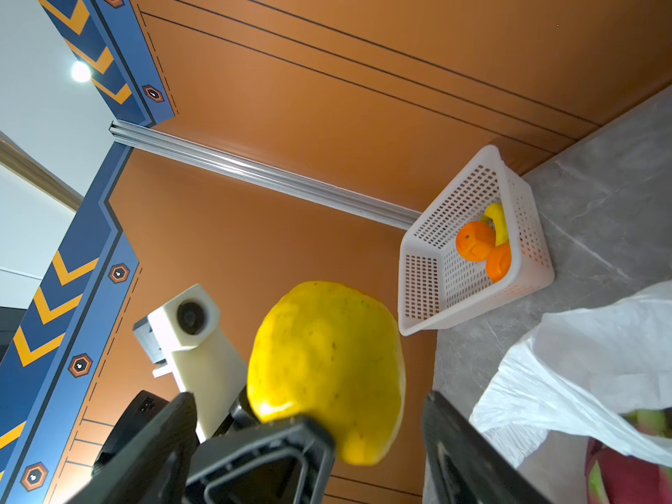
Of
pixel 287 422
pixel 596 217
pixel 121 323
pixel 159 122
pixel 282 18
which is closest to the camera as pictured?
pixel 287 422

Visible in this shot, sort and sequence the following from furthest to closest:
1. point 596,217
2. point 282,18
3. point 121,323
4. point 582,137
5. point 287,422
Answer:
point 121,323, point 582,137, point 596,217, point 282,18, point 287,422

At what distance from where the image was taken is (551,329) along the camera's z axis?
206mm

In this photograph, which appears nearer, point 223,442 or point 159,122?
point 223,442

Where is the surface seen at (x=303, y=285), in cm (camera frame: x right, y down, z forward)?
(-1.6, 1.4, 12.9)

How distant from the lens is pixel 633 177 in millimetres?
407

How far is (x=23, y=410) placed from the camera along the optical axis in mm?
522

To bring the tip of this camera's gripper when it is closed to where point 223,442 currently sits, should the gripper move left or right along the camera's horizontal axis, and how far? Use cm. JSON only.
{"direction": "left", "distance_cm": 4.1}

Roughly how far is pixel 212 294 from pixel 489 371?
60.4 centimetres

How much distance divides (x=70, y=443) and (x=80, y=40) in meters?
0.755

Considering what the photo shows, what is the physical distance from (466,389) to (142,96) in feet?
2.989

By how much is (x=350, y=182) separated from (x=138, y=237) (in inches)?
21.96

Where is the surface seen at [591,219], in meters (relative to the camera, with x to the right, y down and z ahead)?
(0.360, -0.045, 0.443)

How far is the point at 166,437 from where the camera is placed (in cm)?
7.4

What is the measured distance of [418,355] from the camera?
29.08 inches

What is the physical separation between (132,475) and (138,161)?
0.856m

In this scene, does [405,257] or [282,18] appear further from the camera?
[405,257]

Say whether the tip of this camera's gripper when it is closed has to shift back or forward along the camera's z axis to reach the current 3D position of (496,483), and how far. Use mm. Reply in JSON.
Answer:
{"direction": "back", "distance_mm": 31}

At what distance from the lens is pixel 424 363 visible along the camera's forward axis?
736 millimetres

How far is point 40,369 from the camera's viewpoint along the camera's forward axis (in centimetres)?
54.5

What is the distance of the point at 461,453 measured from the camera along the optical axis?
2.96 inches

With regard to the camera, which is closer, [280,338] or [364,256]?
[280,338]

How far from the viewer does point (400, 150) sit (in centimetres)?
61.7

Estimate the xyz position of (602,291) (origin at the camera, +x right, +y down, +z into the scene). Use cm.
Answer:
(34.2, 4.7, 40.7)

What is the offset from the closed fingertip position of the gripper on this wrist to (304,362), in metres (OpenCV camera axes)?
(-0.002, -0.008, 0.014)

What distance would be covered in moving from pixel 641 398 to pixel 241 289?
2.162 ft

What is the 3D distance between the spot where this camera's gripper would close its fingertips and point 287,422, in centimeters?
2.0
